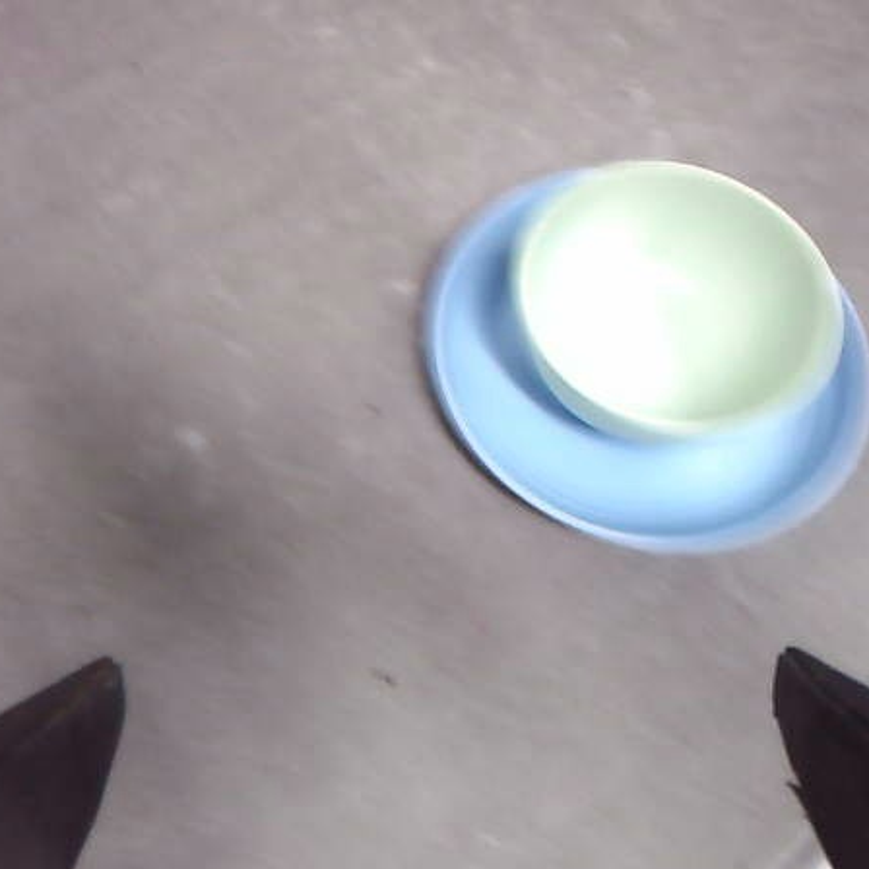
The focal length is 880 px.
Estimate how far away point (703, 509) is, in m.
0.385
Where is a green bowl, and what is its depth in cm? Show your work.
Location: (677, 301)
Edge pixels: (521, 326), (828, 264)
Span in the image = sqrt((828 - 521)**2 + (326 - 264)**2) = 313 px
True span ~ 14.1 cm
Depth = focal length * true span / span in the image = 880 * 14.1 / 313 = 39.6 cm
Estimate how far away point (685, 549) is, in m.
0.383
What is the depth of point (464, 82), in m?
0.491
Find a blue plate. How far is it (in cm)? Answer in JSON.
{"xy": [730, 489], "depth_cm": 39.0}
